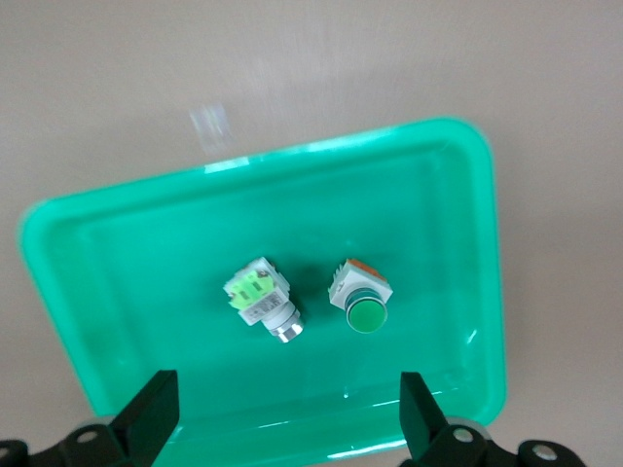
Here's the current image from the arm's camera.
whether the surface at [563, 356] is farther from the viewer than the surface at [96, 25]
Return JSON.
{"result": true}
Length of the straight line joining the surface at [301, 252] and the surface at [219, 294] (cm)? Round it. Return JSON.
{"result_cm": 8}
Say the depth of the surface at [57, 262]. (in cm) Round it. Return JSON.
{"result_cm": 27}
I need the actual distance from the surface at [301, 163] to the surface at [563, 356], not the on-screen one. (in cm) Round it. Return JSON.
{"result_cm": 30}
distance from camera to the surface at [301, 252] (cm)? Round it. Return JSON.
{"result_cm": 30}
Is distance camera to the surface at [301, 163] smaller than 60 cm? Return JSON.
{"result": true}
